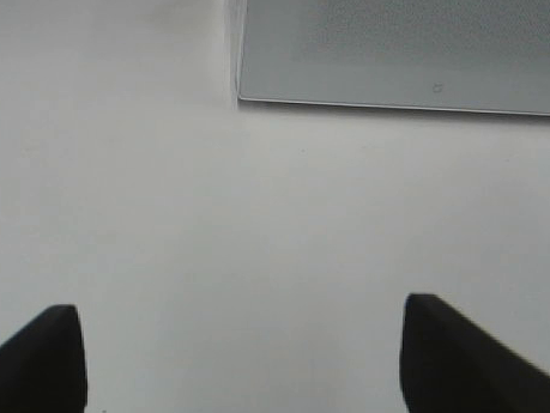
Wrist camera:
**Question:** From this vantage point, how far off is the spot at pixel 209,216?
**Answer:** 0.467 meters

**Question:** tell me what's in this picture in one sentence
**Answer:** a plain pale surface with part of a grey, dark-edged panel at the top right and two black gripper fingertips poking in at the bottom corners.

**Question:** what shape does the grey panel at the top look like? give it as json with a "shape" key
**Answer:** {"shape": "rectangle"}

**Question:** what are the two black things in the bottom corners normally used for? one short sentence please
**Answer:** they're used for gripping and picking things up.

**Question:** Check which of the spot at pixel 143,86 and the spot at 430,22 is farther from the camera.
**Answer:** the spot at pixel 143,86

